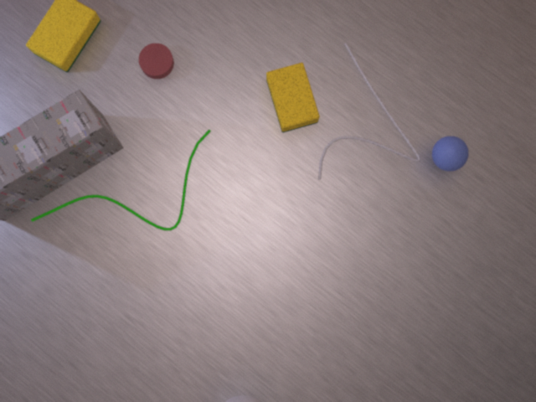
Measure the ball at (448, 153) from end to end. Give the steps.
Physical span: about 5.5 cm
Opposite edges: (432, 153), (468, 153)
Span in pixels = 468 - 432 = 36 px
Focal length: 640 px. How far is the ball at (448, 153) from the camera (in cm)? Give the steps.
Depth = focal length * physical span / span in pixels = 640 * 5.5 / 36 = 97.8 cm
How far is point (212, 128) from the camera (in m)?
1.050
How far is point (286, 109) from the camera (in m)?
1.019
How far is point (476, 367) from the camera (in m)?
1.002
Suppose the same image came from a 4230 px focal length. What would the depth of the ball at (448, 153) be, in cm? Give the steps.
Depth = focal length * physical span / span in pixels = 4230 * 5.5 / 36 = 646.2 cm
